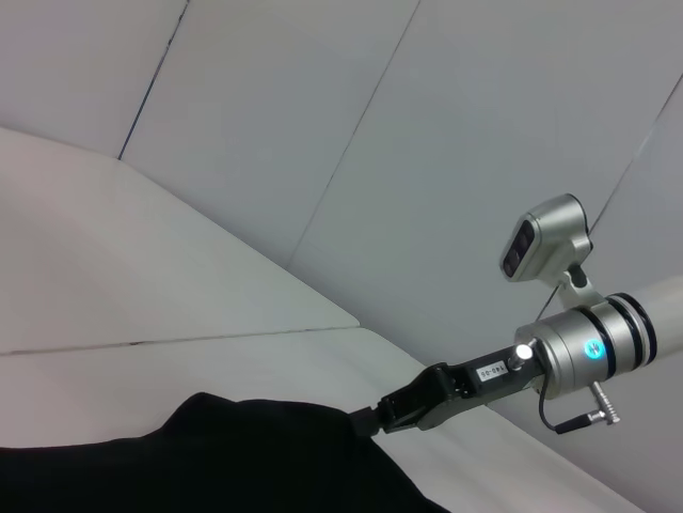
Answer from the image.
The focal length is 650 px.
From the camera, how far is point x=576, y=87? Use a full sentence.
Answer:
Point x=576, y=87 sits 33.3 in from the camera.
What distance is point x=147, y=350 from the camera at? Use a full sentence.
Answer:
The distance from the camera to point x=147, y=350 comes out to 21.1 in.
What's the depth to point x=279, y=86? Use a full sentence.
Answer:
From where the picture was taken, point x=279, y=86 is about 39.7 in away.
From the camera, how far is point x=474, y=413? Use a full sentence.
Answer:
From the lens, point x=474, y=413 is about 31.9 in away.
